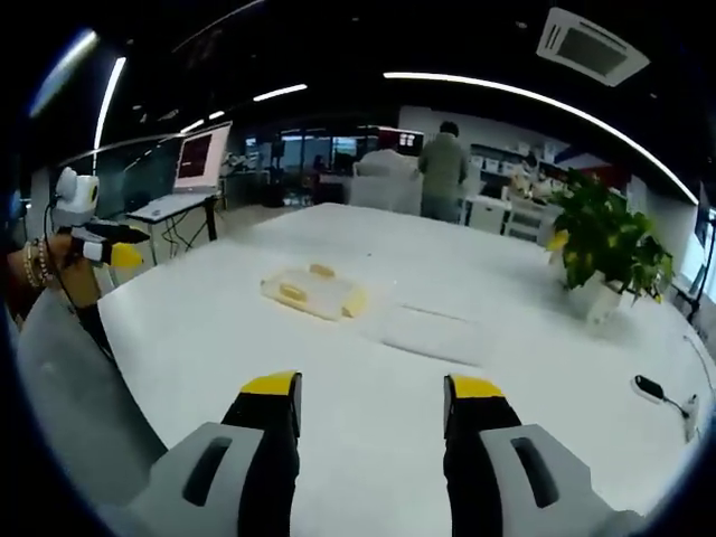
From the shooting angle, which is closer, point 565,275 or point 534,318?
point 534,318

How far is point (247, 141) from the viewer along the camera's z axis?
14.917ft

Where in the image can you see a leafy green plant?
[604,241]

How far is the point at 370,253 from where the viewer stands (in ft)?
2.092

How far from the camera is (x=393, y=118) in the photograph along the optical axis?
4.447 m

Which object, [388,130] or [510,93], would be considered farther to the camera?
[510,93]

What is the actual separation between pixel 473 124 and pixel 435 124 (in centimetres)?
86.5

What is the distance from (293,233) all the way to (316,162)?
472.7 cm

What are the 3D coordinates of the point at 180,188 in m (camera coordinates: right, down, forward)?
(-0.736, -0.331, 0.672)

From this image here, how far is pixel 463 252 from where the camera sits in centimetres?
71.8

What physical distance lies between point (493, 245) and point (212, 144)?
1.105 m

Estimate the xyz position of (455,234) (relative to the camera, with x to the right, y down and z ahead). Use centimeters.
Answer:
(36.0, -15.6, 91.4)

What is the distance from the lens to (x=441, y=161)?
6.993 ft

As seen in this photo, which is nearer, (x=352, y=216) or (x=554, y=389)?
(x=554, y=389)

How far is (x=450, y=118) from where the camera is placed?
4185 mm

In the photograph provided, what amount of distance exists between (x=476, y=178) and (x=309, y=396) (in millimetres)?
3240

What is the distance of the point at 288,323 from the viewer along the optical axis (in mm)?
348

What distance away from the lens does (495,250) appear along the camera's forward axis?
2.581 feet
